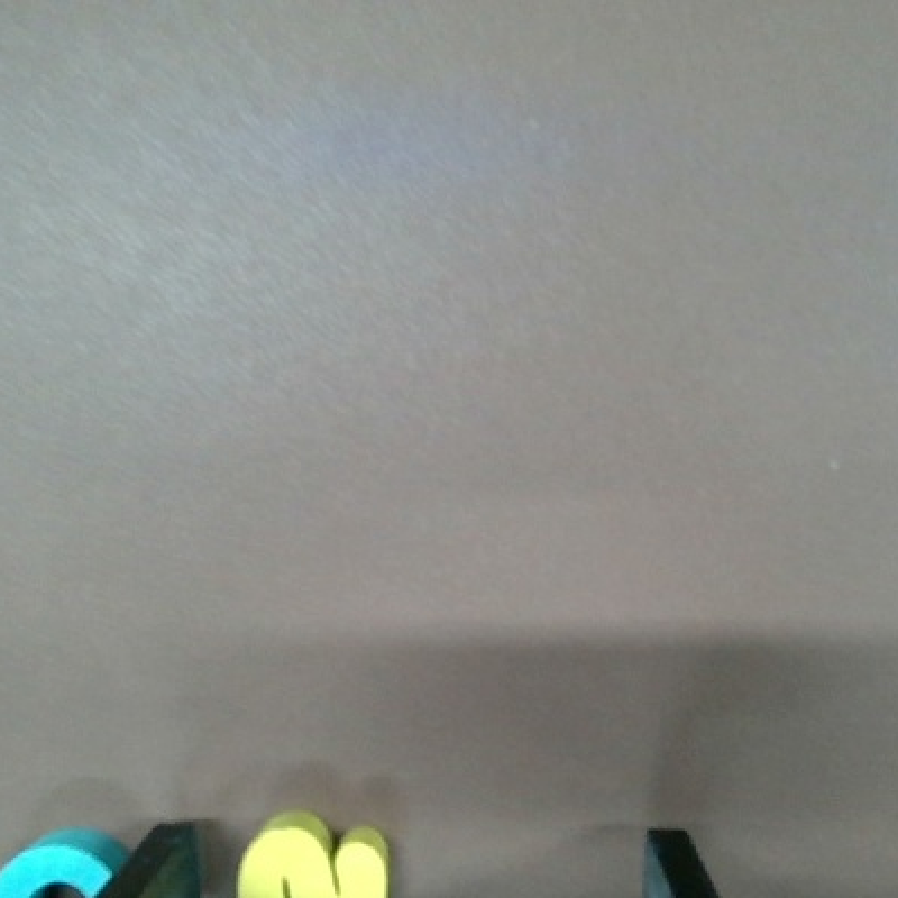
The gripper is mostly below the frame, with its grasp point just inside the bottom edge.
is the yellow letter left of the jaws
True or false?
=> True
